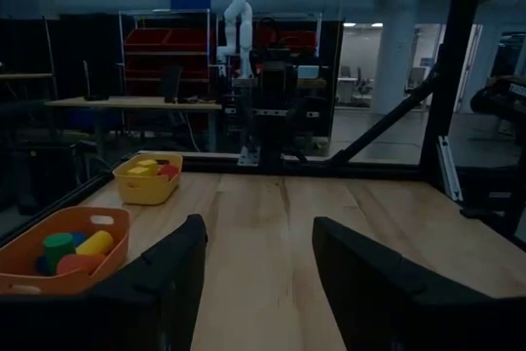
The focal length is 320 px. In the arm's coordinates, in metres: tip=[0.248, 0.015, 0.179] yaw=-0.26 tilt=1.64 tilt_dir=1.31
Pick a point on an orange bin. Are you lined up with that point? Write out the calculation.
Orange bin: at (10, 264)
Spot straight below the gripper: below the image
Offset right in the image ≈ -0.255 m
Offset up in the image ≈ 0.198 m
Image right, in the arm's axes = (cos(yaw), sin(yaw)) = (cos(-0.26), sin(-0.26)) = (0.966, -0.257)
Image up, in the arm's axes = (-sin(yaw), cos(yaw)) = (0.257, 0.966)
Move = offset right × image right + offset up × image up = -0.255 × (0.966, -0.257) + 0.198 × (0.257, 0.966) = (-0.195, 0.257) m
Goal = tip + move = (0.248, 0.015) + (-0.195, 0.257) = (0.053, 0.272) m
Distance to move = √((-0.195)² + 0.257²) = 0.323 m
Lined up (within 0.02 m)? 0.323 ≥ 0.02, so no
